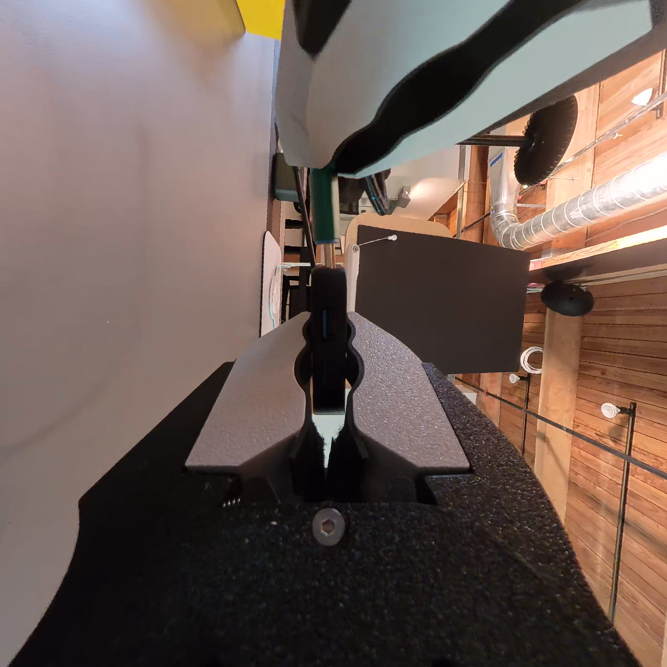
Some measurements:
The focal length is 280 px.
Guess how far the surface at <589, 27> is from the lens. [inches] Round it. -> 2 inches.
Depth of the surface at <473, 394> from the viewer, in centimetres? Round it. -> 478 centimetres.
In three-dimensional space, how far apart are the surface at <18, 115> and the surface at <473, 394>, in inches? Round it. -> 214 inches.
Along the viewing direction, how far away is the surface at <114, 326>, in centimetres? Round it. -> 15 centimetres.
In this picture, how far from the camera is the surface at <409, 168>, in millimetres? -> 4738 millimetres.
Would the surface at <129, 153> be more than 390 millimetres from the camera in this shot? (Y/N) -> N.
